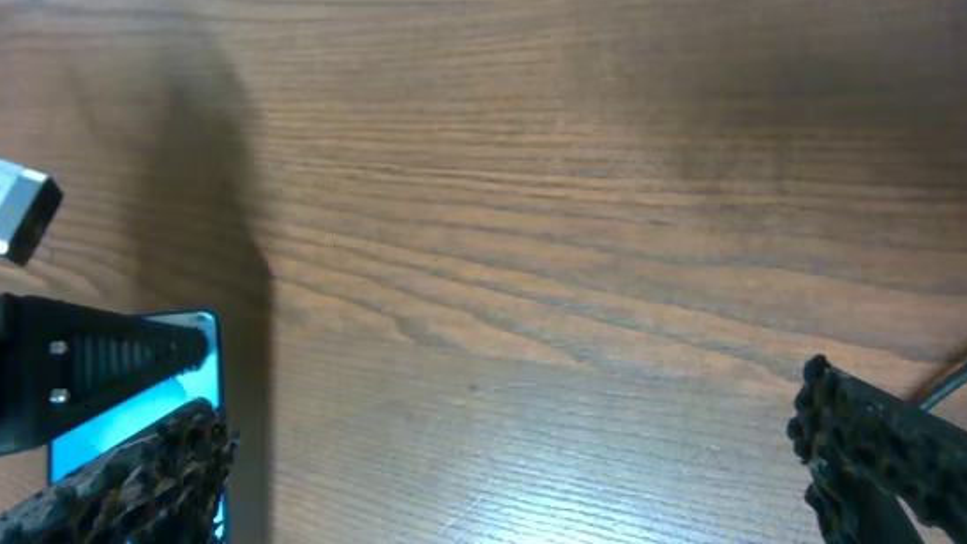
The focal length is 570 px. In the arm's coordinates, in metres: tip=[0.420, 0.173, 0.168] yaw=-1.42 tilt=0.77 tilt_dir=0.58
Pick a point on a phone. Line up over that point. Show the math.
Phone: pixel (99, 435)
Spot straight below the gripper: (638, 398)
Gap right in the picture ≈ -0.261 m
Gap up in the picture ≈ -0.022 m
Picture right, in the arm's axes = (cos(yaw), sin(yaw)) = (cos(-1.42), sin(-1.42)) = (0.150, -0.989)
Picture up, in the arm's axes = (-sin(yaw), cos(yaw)) = (0.989, 0.150)
Move = gap right · picture right + gap up · picture up = -0.261 · (0.150, -0.989) + (-0.022) · (0.989, 0.150) = (-0.061, 0.255) m
Target = tip + move = (0.420, 0.173) + (-0.061, 0.255) = (0.359, 0.428) m
Distance to move = √((-0.061)² + 0.255²) = 0.262 m
Lined up already (within 0.02 m)? 0.262 ≥ 0.02, so no
